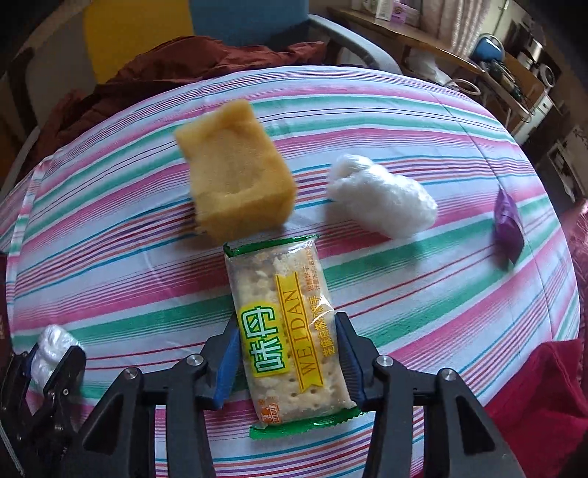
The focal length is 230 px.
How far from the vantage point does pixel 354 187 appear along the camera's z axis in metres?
0.123

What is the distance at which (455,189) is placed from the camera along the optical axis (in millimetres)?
163

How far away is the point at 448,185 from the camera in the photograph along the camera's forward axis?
0.164m

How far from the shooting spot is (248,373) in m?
0.100

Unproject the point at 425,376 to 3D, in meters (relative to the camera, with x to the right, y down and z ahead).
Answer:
(0.055, 0.048, 0.069)

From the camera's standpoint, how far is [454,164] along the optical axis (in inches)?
6.87

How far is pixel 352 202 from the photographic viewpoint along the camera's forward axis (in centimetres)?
12.9

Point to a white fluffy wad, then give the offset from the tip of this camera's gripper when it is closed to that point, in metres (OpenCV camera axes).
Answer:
[382,195], offset (0.052, -0.072, -0.011)

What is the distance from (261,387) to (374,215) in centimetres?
11.3

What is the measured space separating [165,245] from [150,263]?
17 millimetres

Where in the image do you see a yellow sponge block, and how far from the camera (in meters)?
[235,177], 0.111 meters

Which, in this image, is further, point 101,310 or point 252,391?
point 101,310

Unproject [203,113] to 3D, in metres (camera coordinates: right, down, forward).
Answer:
(-0.089, -0.147, 0.187)

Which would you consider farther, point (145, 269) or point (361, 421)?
point (145, 269)

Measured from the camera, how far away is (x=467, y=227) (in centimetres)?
15.0

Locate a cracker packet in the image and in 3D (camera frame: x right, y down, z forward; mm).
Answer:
[287, 331], at (-1, 35, 104)

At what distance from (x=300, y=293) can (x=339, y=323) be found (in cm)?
2.4

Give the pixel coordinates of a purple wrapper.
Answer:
(507, 228)

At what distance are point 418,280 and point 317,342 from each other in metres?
0.084

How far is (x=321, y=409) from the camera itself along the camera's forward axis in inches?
3.61

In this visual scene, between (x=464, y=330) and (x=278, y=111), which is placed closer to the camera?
(x=464, y=330)
